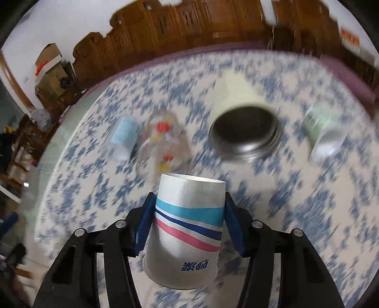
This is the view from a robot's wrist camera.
Relative to the camera, the blurred floral desk located at x=308, y=189 sits at a depth of 5.6 in.
The real-world distance between the surface at x=268, y=151 and the blurred floral desk located at x=308, y=189 is approximately 3.1 in.
Measured from the camera, the surface at x=149, y=120 is 8.5 in away.
